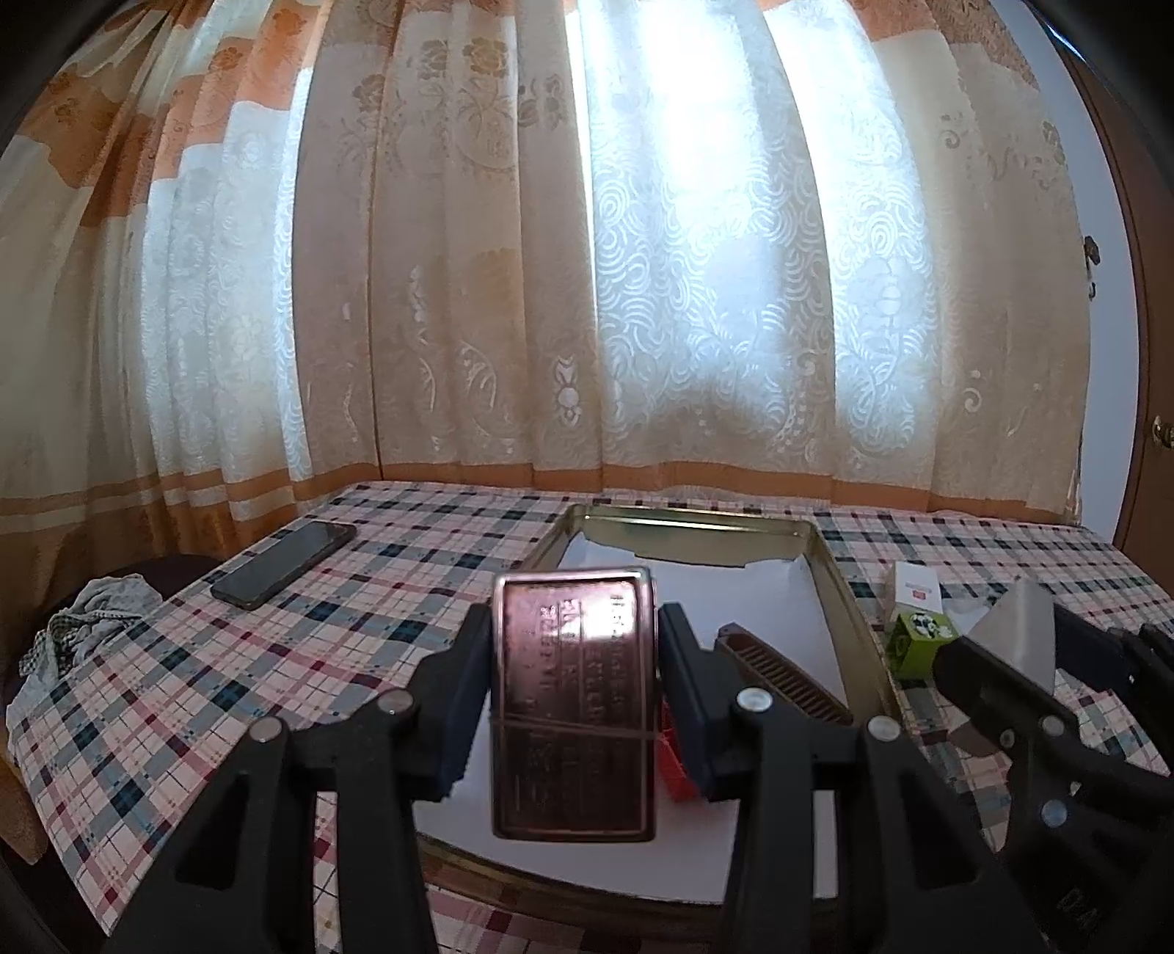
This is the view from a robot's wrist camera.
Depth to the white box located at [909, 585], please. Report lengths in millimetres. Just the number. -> 262
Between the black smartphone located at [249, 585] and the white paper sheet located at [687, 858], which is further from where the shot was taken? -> black smartphone
